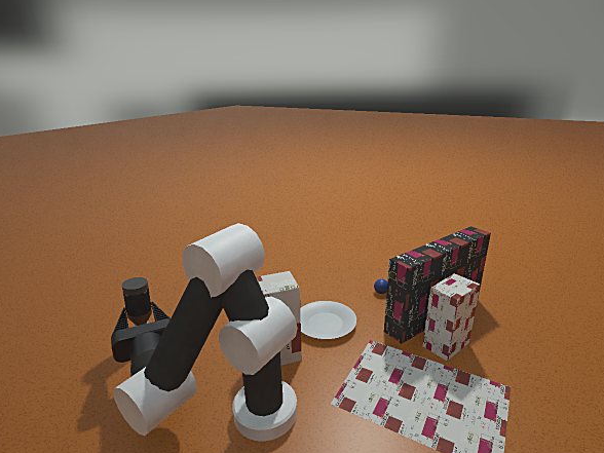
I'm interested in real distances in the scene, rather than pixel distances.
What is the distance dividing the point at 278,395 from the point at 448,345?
384 mm

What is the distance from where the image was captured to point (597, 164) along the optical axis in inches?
91.85

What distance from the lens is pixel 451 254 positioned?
87.0cm

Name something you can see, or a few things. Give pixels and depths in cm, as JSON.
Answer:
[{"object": "box", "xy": [427, 272], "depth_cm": 83.7}, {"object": "bottle", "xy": [137, 300], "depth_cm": 82.8}, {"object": "plate", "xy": [327, 319], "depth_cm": 95.4}]

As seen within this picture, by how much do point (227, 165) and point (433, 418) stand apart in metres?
2.127

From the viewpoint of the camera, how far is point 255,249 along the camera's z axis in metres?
0.609

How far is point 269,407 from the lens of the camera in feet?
2.137

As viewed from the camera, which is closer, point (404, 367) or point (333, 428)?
point (333, 428)

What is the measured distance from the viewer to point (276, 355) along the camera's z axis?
0.625m

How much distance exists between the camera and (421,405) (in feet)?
2.325

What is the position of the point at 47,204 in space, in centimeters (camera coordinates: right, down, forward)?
(-124.1, -10.4, 186.6)

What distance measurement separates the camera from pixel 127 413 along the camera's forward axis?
1.992 ft

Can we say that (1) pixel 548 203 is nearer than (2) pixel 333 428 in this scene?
No

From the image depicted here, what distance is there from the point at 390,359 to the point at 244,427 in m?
0.349

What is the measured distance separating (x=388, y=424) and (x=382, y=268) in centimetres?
58.1

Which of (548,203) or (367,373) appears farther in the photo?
(548,203)

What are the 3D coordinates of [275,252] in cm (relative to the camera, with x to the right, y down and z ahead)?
(-9.1, 9.1, 132.6)

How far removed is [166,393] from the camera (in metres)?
0.602
